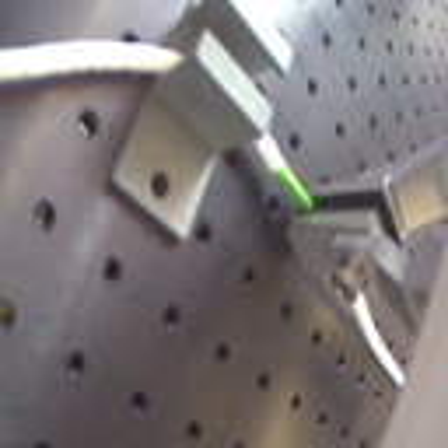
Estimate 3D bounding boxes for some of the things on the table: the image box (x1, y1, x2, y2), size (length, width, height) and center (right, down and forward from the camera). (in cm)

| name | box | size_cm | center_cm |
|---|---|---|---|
| metal angle bracket | [112, 32, 273, 238] | [3.5, 2.9, 2.9] | [-1.0, -1.7, 10.9] |

